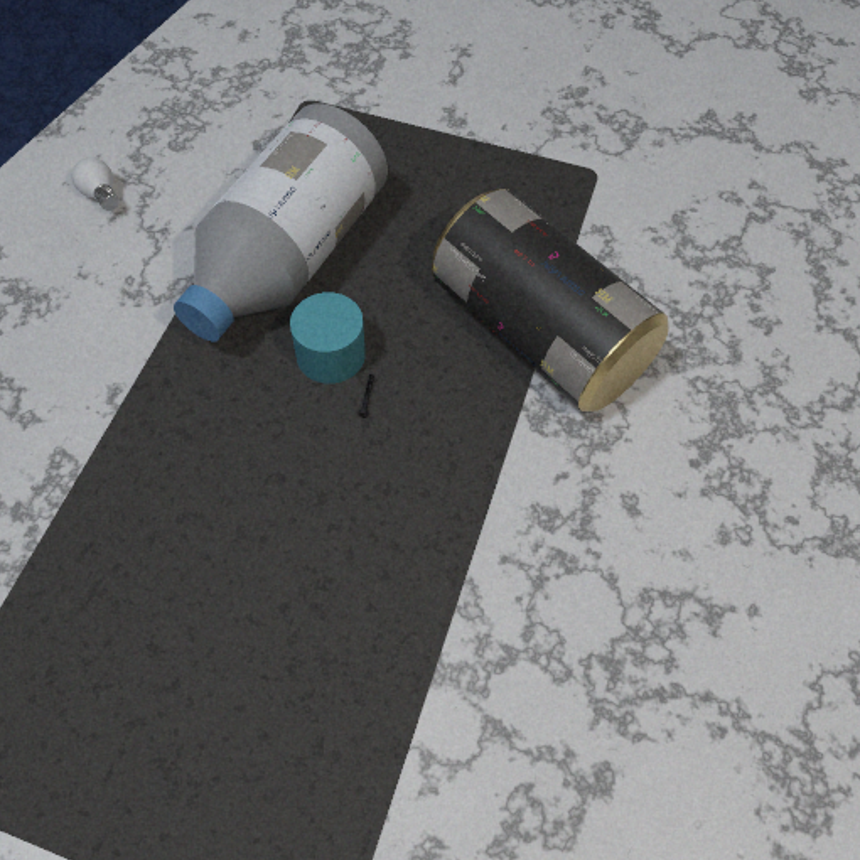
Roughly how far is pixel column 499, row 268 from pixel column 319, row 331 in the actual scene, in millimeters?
102 millimetres.

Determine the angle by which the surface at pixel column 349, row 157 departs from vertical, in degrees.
48 deg.

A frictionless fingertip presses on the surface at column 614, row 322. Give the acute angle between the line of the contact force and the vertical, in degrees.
10 deg.

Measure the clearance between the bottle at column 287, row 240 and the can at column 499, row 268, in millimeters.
57 millimetres.

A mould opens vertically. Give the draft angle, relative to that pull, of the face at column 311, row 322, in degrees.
90 deg.

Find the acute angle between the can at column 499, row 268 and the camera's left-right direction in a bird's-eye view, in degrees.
48 deg.

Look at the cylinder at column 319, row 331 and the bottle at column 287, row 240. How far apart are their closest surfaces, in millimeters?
9 millimetres.

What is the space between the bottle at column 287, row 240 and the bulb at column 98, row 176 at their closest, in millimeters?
79 millimetres.

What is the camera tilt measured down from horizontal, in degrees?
61 deg.

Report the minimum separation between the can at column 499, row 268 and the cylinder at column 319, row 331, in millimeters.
48 millimetres.

